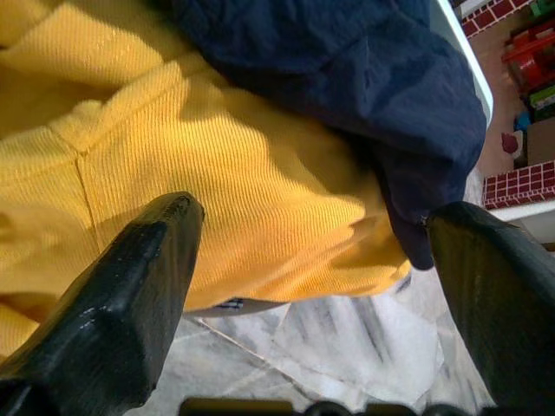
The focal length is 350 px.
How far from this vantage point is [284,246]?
0.422 ft

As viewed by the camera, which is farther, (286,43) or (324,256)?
(324,256)

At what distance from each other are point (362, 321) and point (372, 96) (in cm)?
108.2

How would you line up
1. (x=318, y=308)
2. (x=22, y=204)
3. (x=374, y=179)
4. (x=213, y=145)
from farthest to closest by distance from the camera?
(x=318, y=308)
(x=374, y=179)
(x=213, y=145)
(x=22, y=204)

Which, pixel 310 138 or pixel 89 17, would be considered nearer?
pixel 89 17

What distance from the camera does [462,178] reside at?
0.422 feet

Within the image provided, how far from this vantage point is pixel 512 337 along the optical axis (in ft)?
0.225

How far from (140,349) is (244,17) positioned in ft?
0.358

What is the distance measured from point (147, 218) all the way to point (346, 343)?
107.1cm

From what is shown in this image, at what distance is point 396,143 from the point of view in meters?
0.120

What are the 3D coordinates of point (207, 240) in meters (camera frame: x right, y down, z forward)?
(-0.024, 0.012, 0.124)

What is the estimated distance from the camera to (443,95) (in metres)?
0.140

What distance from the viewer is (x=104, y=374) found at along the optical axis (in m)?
0.061

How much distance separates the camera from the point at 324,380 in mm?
966

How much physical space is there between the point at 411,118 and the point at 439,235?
4.1 cm

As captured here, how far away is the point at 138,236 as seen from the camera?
0.232 ft

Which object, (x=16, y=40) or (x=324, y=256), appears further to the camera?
(x=324, y=256)

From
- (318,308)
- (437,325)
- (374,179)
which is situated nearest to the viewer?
(374,179)

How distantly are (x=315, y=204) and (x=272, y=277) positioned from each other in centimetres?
3.5

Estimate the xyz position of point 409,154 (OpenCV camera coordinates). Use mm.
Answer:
(46, -18, 124)

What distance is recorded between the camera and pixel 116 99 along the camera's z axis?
10.8cm

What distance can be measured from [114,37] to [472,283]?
0.124 m

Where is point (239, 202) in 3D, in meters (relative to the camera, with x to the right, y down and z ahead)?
(-0.013, -0.001, 0.121)
